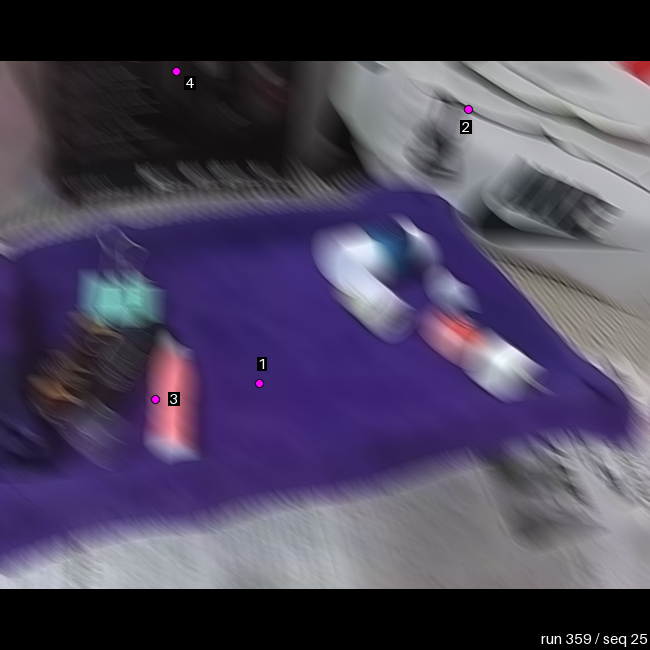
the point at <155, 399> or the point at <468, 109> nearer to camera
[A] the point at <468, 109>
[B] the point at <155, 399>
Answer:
B
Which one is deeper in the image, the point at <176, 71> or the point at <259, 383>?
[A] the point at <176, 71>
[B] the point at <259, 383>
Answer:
A
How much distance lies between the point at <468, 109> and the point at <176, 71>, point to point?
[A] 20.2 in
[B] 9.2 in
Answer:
B
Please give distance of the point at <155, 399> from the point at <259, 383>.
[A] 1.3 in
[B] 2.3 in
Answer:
B
